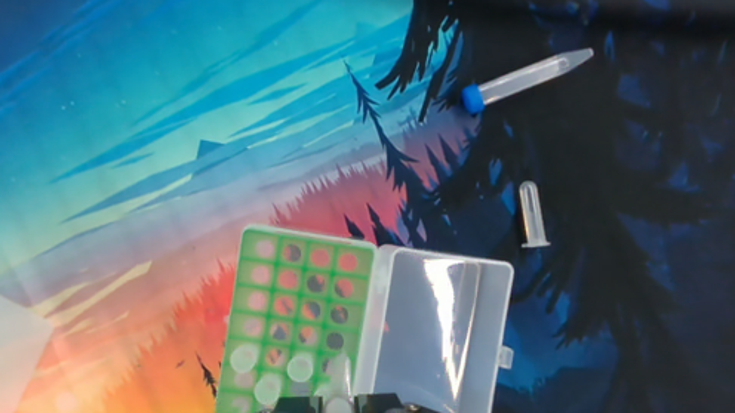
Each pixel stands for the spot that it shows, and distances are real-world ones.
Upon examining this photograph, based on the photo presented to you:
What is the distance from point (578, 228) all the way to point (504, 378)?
137 millimetres

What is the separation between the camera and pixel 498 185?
550 mm

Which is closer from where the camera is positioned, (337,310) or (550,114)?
(337,310)

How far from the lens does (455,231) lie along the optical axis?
0.551 meters

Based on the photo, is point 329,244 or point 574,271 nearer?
point 329,244

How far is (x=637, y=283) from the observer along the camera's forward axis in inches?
21.63

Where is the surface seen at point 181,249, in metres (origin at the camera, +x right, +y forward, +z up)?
(-0.156, 0.555, -0.036)

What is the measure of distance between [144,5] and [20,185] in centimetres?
18.3

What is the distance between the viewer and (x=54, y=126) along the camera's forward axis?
55.5 centimetres

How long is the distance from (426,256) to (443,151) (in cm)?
9.5

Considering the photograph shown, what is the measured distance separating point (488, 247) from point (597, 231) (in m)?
0.089

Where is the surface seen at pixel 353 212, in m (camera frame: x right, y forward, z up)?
(-0.012, 0.552, -0.005)

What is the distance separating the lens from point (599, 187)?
54.9 centimetres

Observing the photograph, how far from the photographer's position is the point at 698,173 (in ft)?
1.797

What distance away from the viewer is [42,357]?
55.6 cm

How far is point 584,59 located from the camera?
0.547m

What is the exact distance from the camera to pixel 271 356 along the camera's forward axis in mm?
417

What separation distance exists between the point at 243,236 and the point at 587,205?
0.288 metres

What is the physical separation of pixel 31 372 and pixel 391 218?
33.1 centimetres

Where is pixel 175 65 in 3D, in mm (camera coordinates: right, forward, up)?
(-159, 554, 116)

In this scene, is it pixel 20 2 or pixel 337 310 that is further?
pixel 20 2
